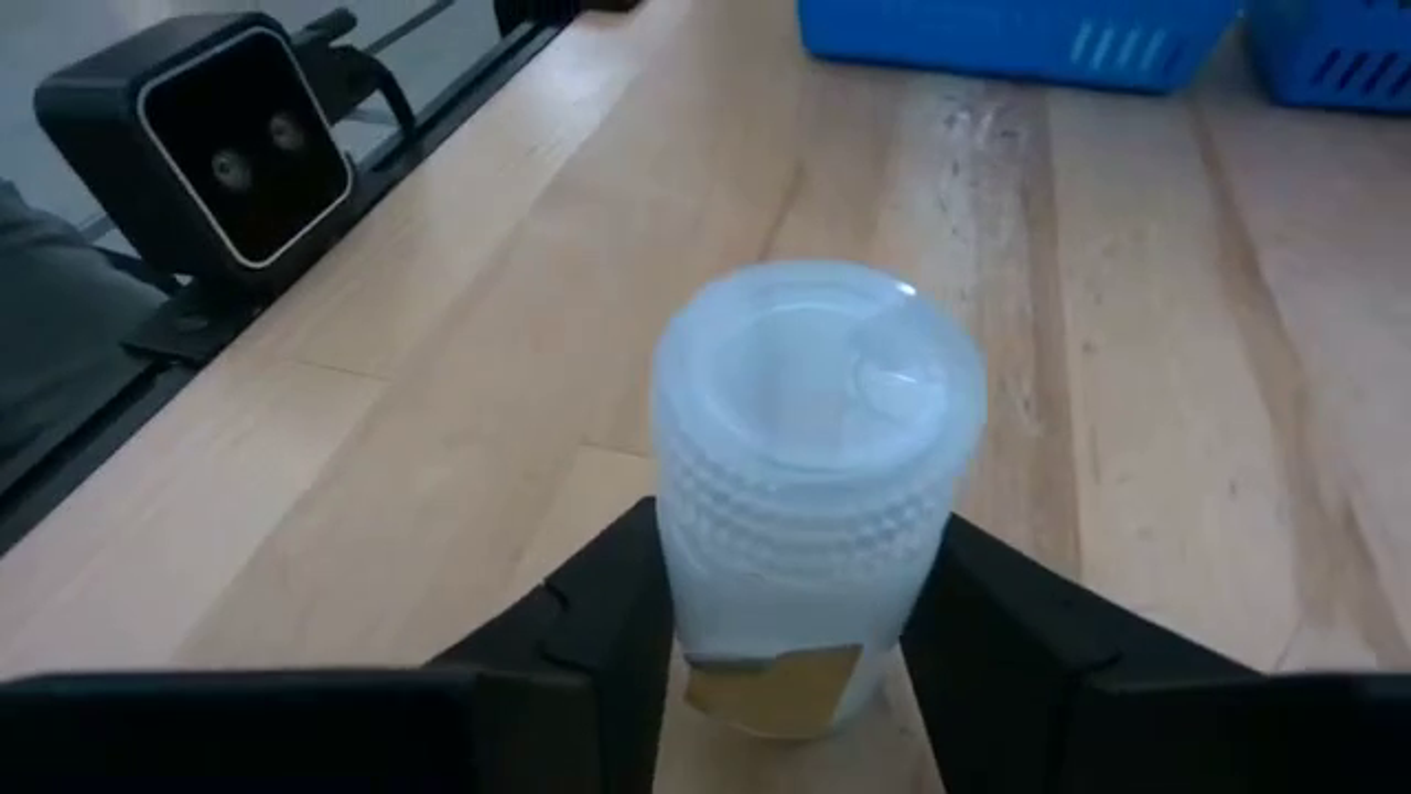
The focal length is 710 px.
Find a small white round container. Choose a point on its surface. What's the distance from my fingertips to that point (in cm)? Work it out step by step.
Where the fingertips would meet: pixel (779, 518), depth ≈ 10.9 cm
Small white round container: pixel (816, 371), depth ≈ 6.9 cm
Ahead = object depth - fingertip depth = 6.9 - 10.9 = -4.0 cm
Right of the fingertips ≈ 0.0 cm
Down from the fingertips ≈ -2.1 cm
Distance = √(ahead² + right² + down²) = √((-4.0)² + 0.0² + (-2.1)²) = 4.5 cm
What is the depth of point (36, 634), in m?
0.12
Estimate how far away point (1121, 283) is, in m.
0.17
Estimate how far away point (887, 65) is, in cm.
25.1
